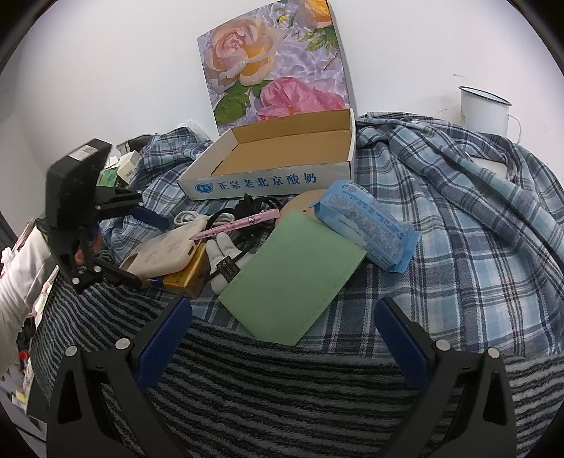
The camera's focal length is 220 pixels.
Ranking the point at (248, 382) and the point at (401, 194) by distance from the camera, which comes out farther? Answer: point at (401, 194)
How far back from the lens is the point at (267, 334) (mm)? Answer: 135
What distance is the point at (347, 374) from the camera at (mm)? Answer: 97
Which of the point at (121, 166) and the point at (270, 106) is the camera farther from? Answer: point at (121, 166)
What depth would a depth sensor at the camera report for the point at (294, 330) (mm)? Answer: 136
